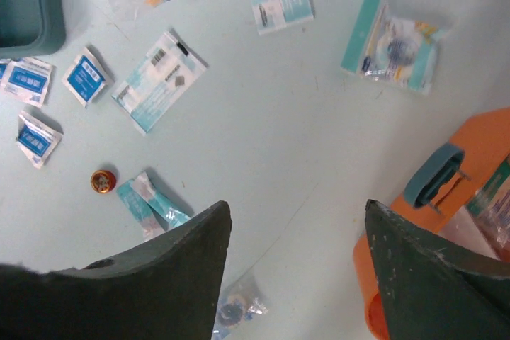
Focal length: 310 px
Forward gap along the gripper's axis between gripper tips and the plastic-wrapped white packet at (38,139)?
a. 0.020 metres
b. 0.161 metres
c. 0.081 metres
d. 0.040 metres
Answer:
b
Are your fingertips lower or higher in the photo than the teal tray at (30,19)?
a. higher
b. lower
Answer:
b
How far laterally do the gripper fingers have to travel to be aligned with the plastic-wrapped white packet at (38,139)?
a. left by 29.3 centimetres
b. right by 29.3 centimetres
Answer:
a
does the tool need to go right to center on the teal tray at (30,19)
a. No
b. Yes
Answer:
a
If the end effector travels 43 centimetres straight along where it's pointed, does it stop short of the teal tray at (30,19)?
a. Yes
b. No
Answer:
b
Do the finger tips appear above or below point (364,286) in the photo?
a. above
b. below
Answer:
a
